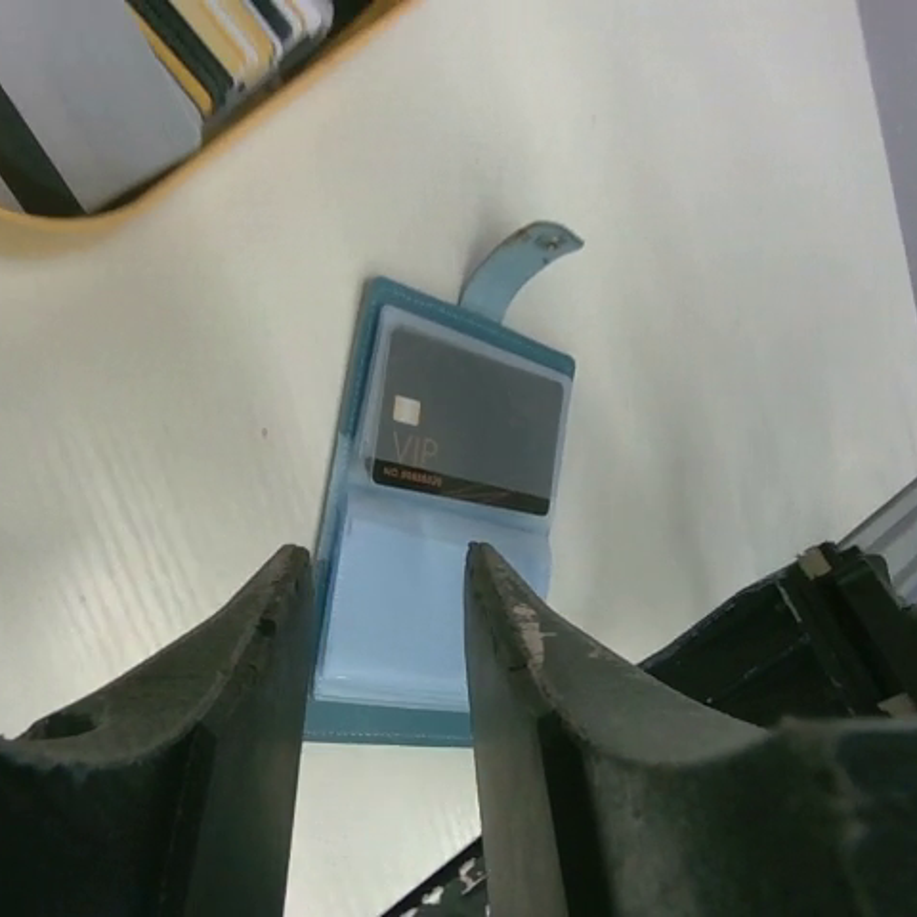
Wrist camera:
(1) Which way is the black VIP credit card located at (470, 411), left or right of the gripper jaws?
Solution: Right.
(2) How far does the camera sit from the black VIP credit card located at (470, 411)?
Solution: Depth: 30.1 cm.
